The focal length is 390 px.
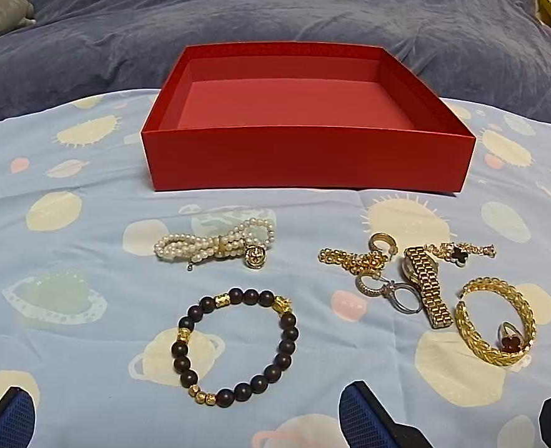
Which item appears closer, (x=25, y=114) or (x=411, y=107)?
(x=411, y=107)

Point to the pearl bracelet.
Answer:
[217, 247]

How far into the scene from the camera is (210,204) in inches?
10.22

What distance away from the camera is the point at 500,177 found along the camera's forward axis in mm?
311

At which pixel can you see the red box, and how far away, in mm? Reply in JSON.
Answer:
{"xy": [303, 114], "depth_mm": 378}

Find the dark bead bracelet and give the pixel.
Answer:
(235, 347)

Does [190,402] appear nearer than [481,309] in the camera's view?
Yes

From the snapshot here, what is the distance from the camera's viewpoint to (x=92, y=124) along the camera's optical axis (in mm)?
362

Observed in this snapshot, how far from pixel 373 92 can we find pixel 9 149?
41.0cm

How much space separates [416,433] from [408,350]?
10.2cm

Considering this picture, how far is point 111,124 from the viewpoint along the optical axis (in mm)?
360

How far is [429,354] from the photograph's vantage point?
17.9 centimetres

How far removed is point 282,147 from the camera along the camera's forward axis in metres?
0.257

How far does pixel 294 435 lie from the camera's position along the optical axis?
14.5 centimetres

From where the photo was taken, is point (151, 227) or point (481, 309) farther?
point (151, 227)

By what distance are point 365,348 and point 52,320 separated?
165mm

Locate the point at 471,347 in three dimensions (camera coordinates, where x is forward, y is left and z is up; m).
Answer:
(0.183, -0.109, -0.060)

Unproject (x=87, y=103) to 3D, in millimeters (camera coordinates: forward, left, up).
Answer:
(401, 209, 149)

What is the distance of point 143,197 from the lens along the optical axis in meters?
0.265

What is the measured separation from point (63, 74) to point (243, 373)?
0.859m
